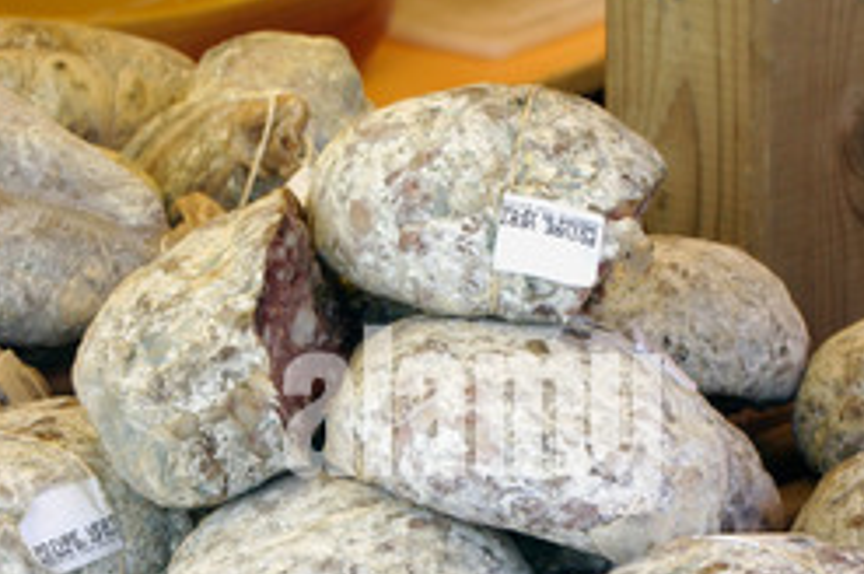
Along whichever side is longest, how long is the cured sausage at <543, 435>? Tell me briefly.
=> The real-world length of the cured sausage at <543, 435> comes to approximately 0.15 meters.
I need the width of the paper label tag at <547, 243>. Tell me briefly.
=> Side to side, the width of the paper label tag at <547, 243> is about 0.04 meters.
